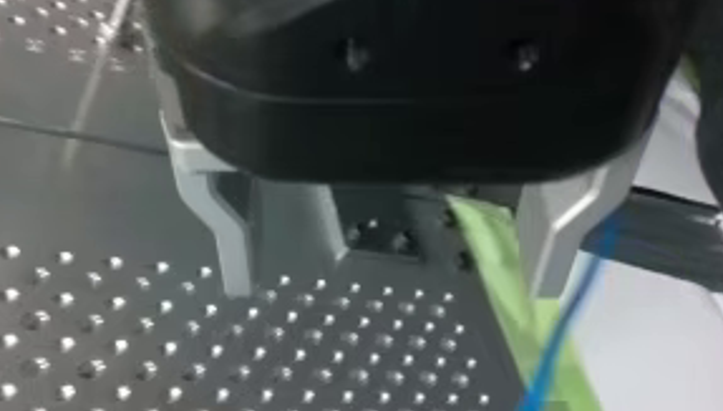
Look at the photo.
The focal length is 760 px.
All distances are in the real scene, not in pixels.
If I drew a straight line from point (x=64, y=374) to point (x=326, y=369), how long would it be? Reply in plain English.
About 113 mm apart.

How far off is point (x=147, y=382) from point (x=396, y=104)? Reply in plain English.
approx 237 mm

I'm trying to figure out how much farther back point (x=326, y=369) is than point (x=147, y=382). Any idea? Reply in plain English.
Estimated 48 mm.

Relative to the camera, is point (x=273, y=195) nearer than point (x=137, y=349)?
No.

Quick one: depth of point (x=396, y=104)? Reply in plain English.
Around 84 mm.

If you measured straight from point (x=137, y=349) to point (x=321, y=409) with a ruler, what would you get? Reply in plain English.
Roughly 82 mm in a straight line.

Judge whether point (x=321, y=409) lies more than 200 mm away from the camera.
Yes.

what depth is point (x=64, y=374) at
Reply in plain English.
276 mm, roughly.

